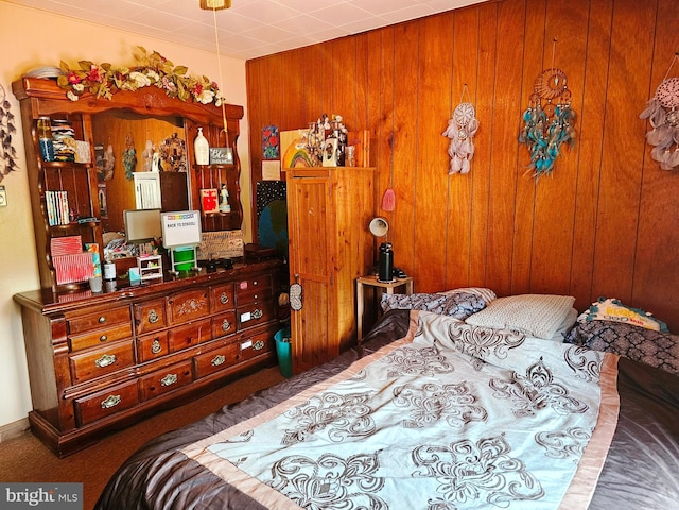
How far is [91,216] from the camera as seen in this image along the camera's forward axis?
2.98 meters

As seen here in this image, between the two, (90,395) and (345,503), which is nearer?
(345,503)

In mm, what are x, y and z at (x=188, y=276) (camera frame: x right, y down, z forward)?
(-1013, 146, 3086)

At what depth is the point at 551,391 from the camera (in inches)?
78.0

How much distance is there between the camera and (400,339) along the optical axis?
2646 millimetres

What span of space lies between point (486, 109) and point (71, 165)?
2.52 meters

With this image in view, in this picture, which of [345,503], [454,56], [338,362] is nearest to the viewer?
[345,503]

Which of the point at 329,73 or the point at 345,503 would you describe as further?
the point at 329,73

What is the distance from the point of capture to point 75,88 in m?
2.73

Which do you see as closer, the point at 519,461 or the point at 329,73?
the point at 519,461

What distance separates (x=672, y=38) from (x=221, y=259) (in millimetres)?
2991

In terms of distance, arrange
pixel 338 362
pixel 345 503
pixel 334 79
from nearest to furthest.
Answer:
pixel 345 503
pixel 338 362
pixel 334 79

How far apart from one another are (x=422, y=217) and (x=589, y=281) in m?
1.07

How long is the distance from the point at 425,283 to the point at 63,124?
2.48 meters

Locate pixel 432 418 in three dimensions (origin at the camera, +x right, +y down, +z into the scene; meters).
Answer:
(0.36, 0.64, 1.80)

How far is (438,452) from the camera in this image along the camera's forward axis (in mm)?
1581

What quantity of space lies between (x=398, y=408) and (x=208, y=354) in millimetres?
1793

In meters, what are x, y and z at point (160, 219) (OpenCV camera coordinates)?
(-1.28, -0.26, 3.31)

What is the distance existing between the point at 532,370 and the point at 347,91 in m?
2.27

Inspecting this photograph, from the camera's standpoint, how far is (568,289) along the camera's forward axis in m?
2.57

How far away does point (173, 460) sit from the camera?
1.53m

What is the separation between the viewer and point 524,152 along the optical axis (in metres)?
2.63

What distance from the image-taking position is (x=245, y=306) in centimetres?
346
